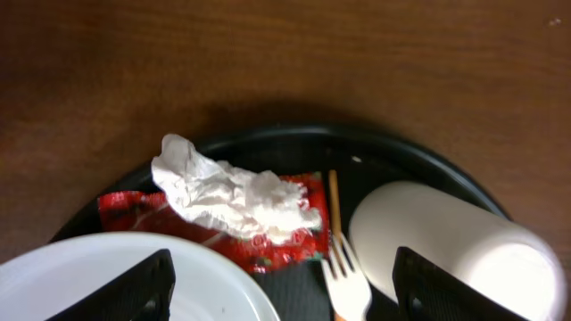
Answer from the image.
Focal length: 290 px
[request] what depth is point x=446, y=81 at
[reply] ~20.8 centimeters
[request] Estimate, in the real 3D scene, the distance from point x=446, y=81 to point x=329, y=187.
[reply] ~11.6 centimeters
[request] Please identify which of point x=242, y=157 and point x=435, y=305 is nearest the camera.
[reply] Point x=435, y=305
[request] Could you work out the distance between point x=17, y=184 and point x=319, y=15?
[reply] ~21.6 centimeters
